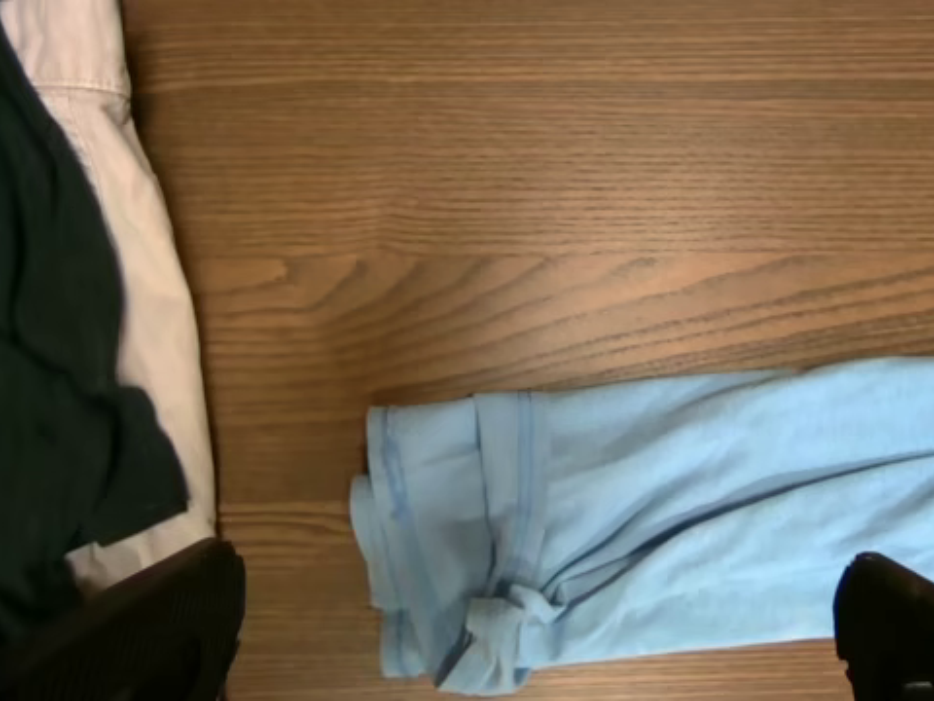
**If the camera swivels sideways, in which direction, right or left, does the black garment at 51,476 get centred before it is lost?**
left

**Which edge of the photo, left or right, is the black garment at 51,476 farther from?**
right

